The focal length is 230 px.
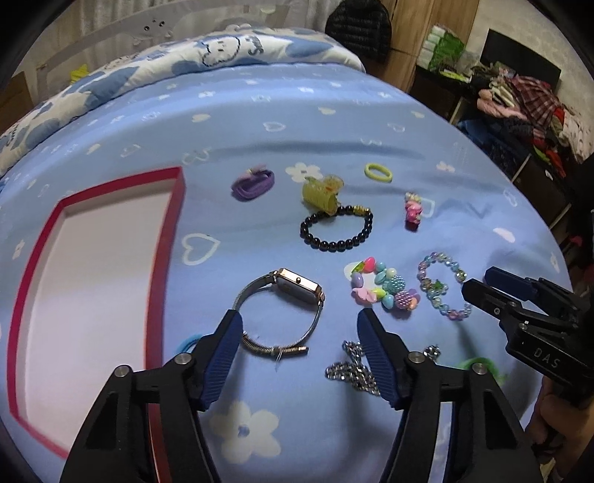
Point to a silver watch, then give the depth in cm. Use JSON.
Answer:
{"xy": [297, 288], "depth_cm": 15.7}

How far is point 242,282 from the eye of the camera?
170 millimetres

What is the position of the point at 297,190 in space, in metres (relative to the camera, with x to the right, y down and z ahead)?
(-0.004, -0.069, 0.239)

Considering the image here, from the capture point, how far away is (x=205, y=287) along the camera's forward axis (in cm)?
16.4

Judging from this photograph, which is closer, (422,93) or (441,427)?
(441,427)

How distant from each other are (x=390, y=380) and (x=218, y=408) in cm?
10.5

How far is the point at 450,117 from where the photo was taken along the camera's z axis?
115.3cm

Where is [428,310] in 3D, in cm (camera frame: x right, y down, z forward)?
(10.6, 4.6, 16.5)

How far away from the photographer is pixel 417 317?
16.1 cm

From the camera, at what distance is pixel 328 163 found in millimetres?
274

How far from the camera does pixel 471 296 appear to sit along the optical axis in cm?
13.8

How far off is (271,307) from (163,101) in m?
0.59

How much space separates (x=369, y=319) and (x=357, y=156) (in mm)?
258

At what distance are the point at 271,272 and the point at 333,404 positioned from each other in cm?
10.2

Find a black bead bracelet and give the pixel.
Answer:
(336,230)

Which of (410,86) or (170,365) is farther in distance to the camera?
(410,86)

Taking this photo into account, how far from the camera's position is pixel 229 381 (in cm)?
12.4

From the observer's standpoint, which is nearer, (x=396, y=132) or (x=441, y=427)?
(x=441, y=427)

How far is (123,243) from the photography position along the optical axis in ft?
0.58

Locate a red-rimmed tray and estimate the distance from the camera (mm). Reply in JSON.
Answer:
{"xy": [171, 223], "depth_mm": 183}
